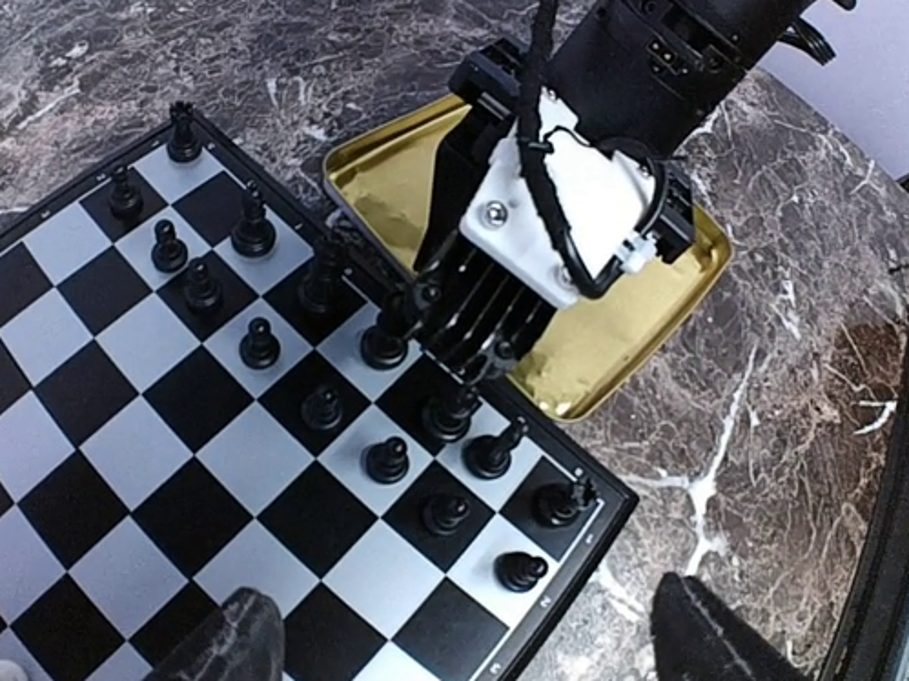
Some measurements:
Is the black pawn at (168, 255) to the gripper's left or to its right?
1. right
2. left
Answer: 2.
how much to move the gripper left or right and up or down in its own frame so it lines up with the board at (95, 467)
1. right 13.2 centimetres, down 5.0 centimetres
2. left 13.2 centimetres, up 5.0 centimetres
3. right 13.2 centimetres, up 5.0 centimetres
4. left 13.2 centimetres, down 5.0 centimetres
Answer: 4.
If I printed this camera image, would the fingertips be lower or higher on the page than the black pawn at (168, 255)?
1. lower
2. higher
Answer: 1.
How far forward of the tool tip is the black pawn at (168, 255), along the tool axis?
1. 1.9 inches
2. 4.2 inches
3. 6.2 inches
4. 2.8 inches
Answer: 3.
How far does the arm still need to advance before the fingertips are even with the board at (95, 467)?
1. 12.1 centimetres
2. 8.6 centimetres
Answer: 2.
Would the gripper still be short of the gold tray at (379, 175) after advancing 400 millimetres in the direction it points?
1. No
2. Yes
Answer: 1.
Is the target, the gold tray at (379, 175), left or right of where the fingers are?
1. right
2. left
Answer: 2.
